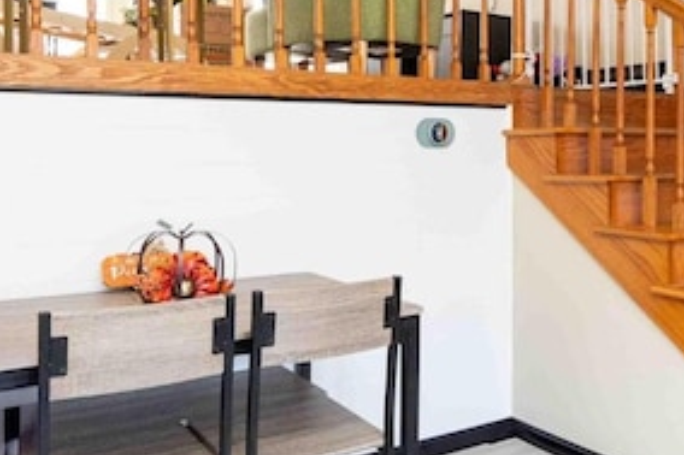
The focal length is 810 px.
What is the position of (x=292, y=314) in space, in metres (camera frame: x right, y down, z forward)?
(-0.10, 0.19, 1.82)

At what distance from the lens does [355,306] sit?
6.18ft

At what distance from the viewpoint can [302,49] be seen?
317 cm

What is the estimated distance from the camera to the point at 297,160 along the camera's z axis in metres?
2.74

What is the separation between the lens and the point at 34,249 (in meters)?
2.38

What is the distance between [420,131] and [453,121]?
6.4 inches

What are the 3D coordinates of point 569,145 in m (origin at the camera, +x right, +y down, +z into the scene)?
(0.86, -0.31, 2.97)

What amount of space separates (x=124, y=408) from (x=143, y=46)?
1.09 meters

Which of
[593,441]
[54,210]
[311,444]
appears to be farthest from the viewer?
[593,441]

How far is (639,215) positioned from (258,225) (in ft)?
4.34

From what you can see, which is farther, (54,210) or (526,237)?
(526,237)

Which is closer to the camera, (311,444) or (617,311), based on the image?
(311,444)

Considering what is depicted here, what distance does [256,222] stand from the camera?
2677 mm

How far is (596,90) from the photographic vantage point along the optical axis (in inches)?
118

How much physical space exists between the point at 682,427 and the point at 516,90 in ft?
4.63

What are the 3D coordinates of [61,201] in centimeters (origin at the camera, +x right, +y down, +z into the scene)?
(-77, -8, 241)

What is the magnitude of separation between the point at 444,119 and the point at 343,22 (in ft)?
1.68

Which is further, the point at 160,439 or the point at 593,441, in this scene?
the point at 593,441

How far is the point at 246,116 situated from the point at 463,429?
1.45 metres

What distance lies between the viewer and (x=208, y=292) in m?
2.20

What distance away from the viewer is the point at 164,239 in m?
2.54

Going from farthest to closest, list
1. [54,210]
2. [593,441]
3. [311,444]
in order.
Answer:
1. [593,441]
2. [54,210]
3. [311,444]

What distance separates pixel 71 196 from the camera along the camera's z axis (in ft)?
7.93
